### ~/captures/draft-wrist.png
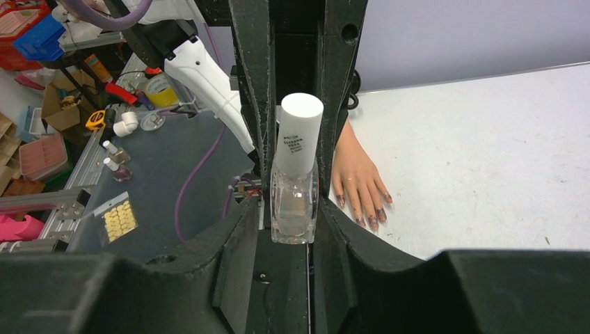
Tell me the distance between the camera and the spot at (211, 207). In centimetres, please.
62.1 cm
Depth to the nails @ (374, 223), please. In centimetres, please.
52.8 cm
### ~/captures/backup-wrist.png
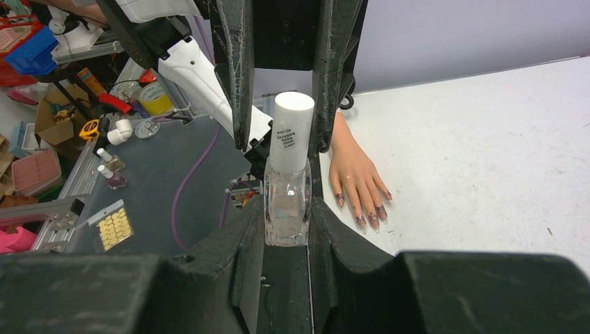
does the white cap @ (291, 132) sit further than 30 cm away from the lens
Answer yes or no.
No
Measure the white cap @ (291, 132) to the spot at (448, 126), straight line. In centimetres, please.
61.6 cm
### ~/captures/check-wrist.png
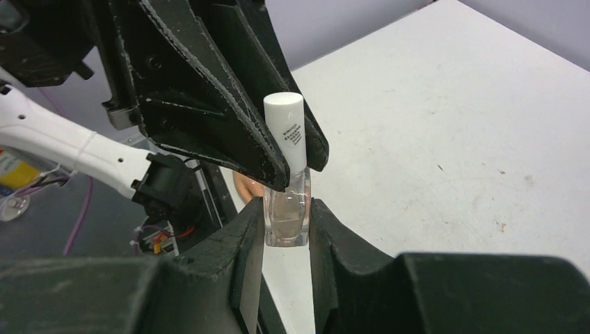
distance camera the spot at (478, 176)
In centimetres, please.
49.3 cm
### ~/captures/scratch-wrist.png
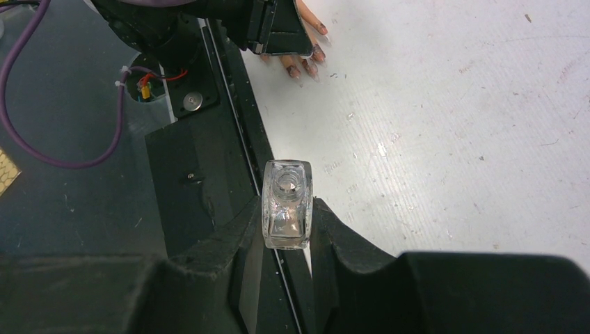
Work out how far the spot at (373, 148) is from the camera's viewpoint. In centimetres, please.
36.0 cm
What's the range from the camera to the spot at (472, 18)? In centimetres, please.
37.2 cm
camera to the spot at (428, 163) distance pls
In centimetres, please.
34.2 cm
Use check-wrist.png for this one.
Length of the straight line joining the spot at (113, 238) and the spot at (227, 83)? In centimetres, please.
57.5 cm
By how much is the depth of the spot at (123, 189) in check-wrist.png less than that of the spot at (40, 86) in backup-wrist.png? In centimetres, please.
172.9 cm
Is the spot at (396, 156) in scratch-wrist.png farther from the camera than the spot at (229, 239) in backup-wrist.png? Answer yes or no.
Yes
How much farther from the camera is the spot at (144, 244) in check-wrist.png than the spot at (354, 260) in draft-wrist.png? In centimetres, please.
46.7 cm
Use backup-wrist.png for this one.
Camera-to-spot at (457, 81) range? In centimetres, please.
70.5 cm
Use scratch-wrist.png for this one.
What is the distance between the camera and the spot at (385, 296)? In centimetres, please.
4.2 cm
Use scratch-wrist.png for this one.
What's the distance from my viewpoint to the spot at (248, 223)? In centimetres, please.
10.6 cm
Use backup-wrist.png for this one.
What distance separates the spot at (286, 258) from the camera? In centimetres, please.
51.8 cm
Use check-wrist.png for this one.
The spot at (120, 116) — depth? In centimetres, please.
14.4 cm
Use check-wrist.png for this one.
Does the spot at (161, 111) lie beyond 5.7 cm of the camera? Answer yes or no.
Yes
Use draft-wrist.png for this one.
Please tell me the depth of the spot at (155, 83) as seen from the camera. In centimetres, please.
84.3 cm
